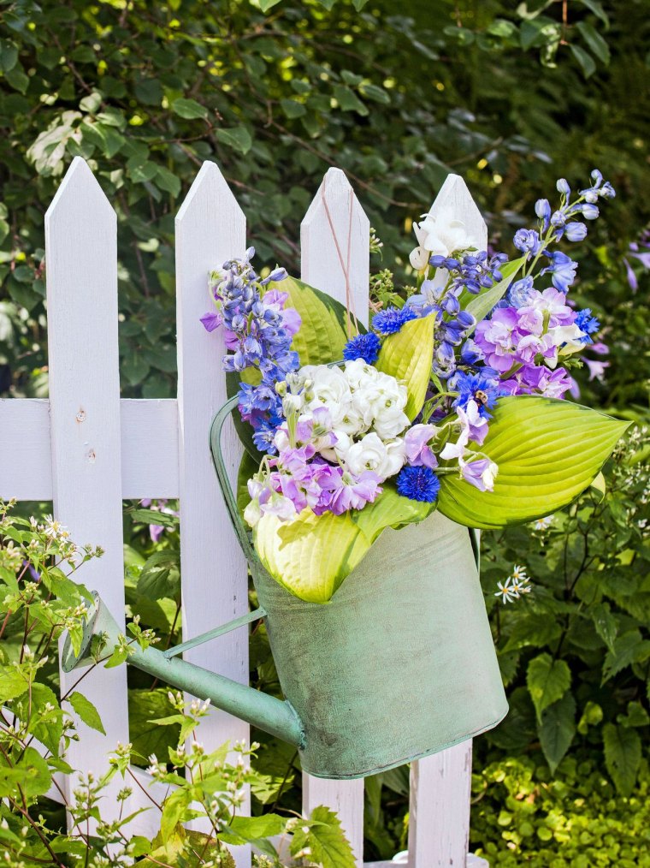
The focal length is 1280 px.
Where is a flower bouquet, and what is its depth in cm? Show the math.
Location: (410, 395)
Edge pixels: (240, 496), (587, 309)
Size in the image = sqrt((587 - 240)**2 + (496 - 309)**2) = 394 px
True size ~ 34.2 cm
Depth = focal length * true size / size in the image = 1280 * 34.2 / 394 = 111.1 cm
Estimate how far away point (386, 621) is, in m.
1.127
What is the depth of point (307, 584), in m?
1.047
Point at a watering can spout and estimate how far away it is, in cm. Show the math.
Location: (185, 675)
Edge pixels: (68, 633), (303, 729)
Size in the image = sqrt((303 - 68)**2 + (729 - 633)**2) = 254 px
True size ~ 23.4 cm
Depth = focal length * true size / size in the image = 1280 * 23.4 / 254 = 117.9 cm
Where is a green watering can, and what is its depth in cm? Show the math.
Location: (353, 651)
Edge pixels: (66, 644), (496, 658)
Size in the image = sqrt((496 - 66)**2 + (658 - 644)**2) = 430 px
True size ~ 38.4 cm
Depth = focal length * true size / size in the image = 1280 * 38.4 / 430 = 114.3 cm
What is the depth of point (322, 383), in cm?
106.3
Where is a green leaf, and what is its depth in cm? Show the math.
Location: (532, 460)
Edge pixels: (447, 516), (608, 416)
Size in the image = sqrt((608 - 447)**2 + (516 - 416)**2) = 190 px
True size ~ 16.5 cm
Depth = focal length * true size / size in the image = 1280 * 16.5 / 190 = 111.2 cm
